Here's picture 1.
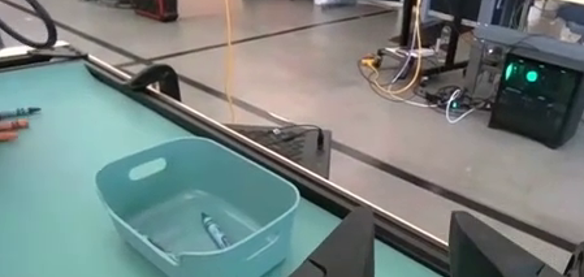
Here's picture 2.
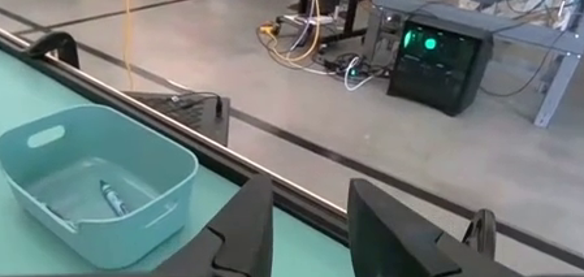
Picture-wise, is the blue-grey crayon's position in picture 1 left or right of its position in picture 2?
right
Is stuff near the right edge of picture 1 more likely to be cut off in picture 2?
no
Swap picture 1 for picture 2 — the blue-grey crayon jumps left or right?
left
